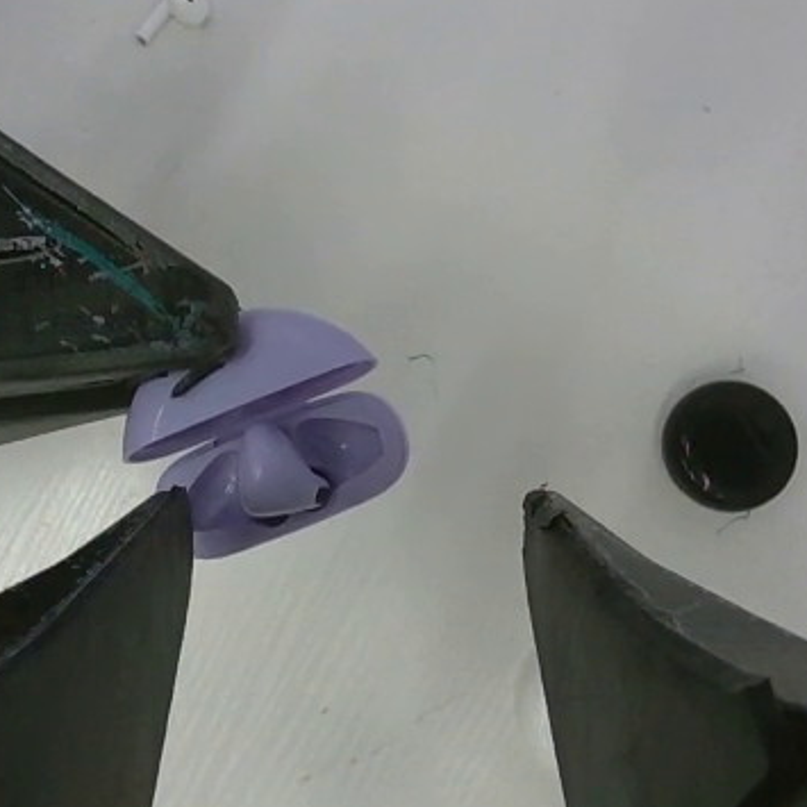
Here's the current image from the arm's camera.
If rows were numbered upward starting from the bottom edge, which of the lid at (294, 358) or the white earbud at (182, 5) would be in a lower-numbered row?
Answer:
the lid
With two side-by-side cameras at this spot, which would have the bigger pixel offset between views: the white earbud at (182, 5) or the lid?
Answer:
the lid
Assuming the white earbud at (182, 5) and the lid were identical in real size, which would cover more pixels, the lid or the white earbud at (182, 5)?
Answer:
the lid
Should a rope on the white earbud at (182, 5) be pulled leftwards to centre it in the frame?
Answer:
no
